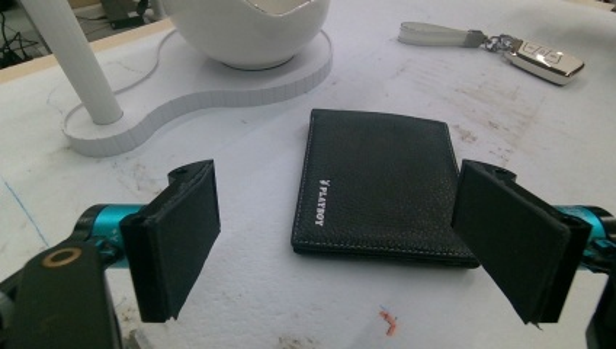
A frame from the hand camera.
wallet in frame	yes
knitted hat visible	no
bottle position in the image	no bottle in view
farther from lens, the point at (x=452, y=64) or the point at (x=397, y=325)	point at (x=452, y=64)
